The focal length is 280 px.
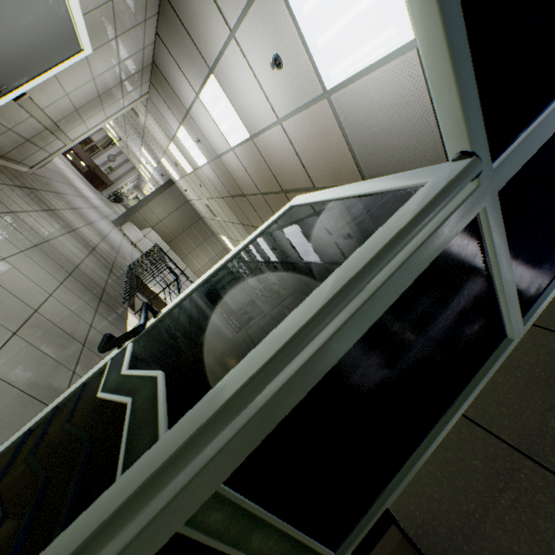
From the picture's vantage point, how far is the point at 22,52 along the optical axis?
292 centimetres

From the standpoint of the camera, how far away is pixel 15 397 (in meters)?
1.62

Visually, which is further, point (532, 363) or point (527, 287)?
point (527, 287)

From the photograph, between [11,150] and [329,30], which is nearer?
[329,30]

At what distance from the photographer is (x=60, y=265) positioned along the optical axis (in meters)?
3.68

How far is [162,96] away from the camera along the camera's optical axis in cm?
619

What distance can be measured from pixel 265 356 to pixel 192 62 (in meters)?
5.08

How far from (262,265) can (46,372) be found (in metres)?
1.96

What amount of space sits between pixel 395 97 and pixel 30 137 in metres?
5.93

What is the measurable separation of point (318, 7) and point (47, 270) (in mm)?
3791

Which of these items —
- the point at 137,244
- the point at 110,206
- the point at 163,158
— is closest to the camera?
the point at 163,158

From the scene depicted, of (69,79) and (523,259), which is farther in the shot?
(69,79)

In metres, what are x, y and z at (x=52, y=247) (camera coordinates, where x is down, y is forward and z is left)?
(-0.43, 3.95, 3.20)

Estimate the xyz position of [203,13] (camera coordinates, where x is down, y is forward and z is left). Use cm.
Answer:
(-306, 322, 86)

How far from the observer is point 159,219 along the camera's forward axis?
518 inches

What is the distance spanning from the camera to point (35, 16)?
264cm

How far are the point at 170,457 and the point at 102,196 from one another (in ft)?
77.0

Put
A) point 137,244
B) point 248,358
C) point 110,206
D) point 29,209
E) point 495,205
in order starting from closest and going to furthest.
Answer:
1. point 248,358
2. point 495,205
3. point 29,209
4. point 137,244
5. point 110,206

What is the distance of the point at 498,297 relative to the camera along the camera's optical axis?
101cm

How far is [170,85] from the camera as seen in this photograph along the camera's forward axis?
5418 mm

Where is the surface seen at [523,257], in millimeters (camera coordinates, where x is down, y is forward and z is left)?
(-77, 1042, -923)

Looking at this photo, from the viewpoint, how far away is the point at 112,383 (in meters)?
1.05

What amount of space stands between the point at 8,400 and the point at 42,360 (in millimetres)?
520
